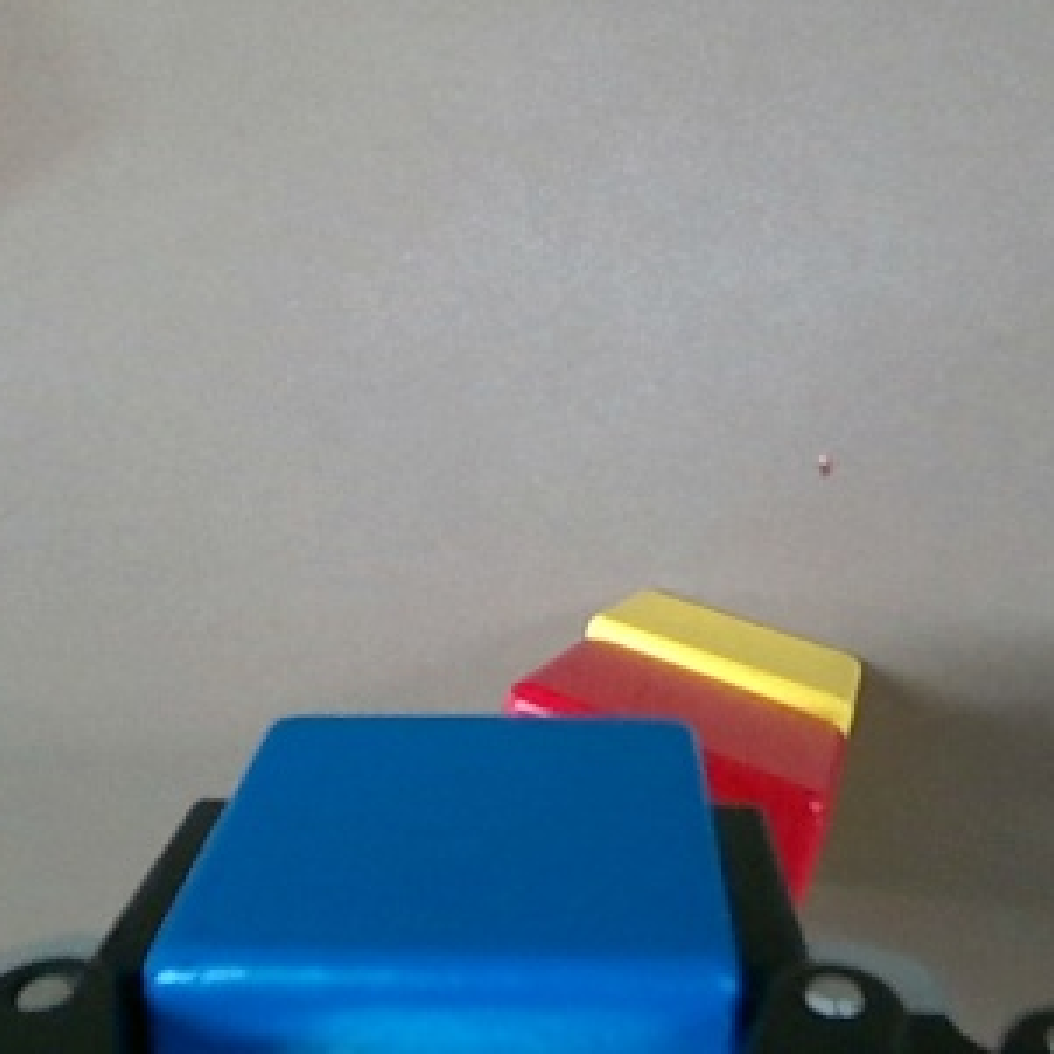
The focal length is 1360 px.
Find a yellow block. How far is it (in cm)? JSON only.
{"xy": [772, 663], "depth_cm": 26.1}
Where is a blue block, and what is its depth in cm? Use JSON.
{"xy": [446, 957], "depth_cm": 11.4}
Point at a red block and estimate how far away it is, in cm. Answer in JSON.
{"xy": [772, 758], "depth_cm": 20.8}
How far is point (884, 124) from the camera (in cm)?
28.7
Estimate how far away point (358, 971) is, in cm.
11.3
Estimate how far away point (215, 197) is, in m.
0.324
